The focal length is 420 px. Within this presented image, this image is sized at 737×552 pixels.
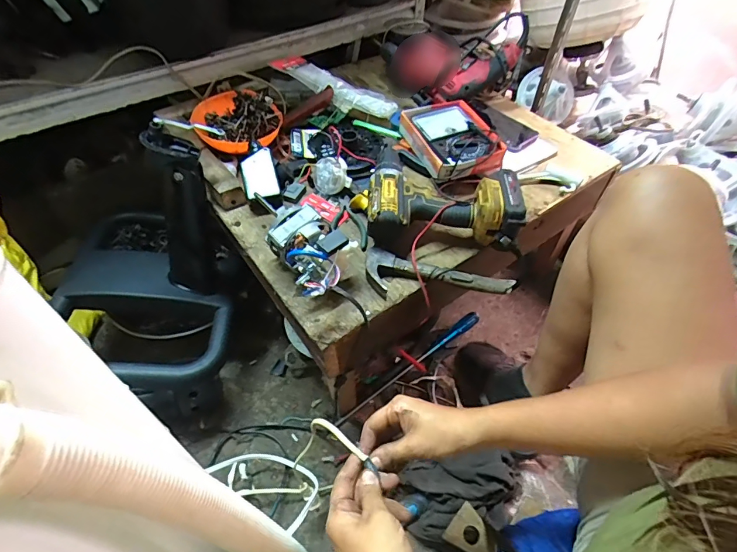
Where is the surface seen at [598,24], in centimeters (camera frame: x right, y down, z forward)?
(49.4, -54.2, 91.3)

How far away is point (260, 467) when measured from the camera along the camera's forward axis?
750mm

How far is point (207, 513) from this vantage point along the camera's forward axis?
0.26m

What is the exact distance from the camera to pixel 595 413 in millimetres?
389

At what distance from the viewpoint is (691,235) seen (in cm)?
43.8

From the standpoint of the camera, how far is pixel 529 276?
966 millimetres

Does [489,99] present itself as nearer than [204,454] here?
No

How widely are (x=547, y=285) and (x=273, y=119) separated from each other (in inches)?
27.14

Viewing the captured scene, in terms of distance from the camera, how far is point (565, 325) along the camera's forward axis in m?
0.57

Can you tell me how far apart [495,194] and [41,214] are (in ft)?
2.98

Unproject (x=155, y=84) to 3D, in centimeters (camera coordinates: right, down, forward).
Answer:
(-39.4, -35.4, 78.3)

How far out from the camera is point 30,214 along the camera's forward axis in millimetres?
876

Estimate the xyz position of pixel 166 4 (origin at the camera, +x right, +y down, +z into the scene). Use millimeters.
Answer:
(-355, -478, 746)

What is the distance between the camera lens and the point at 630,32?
0.94 metres

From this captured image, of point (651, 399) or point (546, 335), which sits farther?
point (546, 335)

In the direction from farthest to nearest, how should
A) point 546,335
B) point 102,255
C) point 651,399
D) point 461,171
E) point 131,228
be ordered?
point 131,228 > point 102,255 > point 461,171 > point 546,335 > point 651,399

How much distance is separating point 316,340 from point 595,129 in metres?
0.84

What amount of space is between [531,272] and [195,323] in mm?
728

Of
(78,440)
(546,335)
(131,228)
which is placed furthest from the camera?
(131,228)

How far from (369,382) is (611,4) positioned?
3.016ft

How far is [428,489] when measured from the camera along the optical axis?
67.3cm

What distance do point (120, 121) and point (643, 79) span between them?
4.012ft

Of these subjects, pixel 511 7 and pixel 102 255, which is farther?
pixel 511 7
